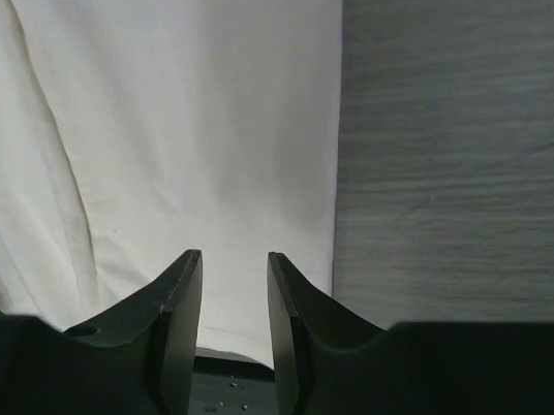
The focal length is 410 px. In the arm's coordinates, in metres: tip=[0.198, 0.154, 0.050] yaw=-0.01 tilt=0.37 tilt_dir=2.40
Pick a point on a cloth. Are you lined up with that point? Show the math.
Cloth: at (116, 117)
Spot straight below the gripper: (257, 204)
Error right in the image ≈ -0.061 m
Error up in the image ≈ 0.033 m
Image right, in the arm's axes = (cos(yaw), sin(yaw)) = (cos(-0.01), sin(-0.01)) = (1.000, -0.010)
Image up, in the arm's axes = (-sin(yaw), cos(yaw)) = (0.010, 1.000)
Move = error right · image right + error up · image up = -0.061 · (1.000, -0.010) + 0.033 · (0.010, 1.000) = (-0.061, 0.034) m
New position = tip + move = (0.198, 0.154) + (-0.061, 0.034) = (0.137, 0.188) m
Distance to move = √((-0.061)² + 0.034²) = 0.070 m
Lined up (within 0.02 m)? 0.070 ≥ 0.02, so no
